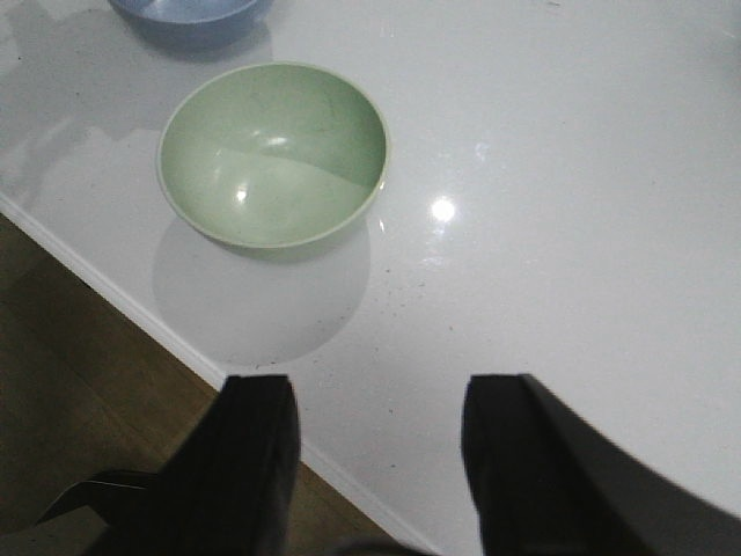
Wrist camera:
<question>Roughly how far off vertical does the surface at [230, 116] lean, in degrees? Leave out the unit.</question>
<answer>23</answer>
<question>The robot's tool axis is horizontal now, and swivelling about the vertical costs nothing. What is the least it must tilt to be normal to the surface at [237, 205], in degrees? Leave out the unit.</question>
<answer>67</answer>
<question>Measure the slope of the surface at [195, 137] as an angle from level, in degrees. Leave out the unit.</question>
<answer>66</answer>
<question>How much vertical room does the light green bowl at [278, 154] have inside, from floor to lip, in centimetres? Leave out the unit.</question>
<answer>5.2</answer>
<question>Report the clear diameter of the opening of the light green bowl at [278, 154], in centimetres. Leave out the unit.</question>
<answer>12.2</answer>
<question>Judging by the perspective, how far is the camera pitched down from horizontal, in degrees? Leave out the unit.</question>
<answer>64</answer>
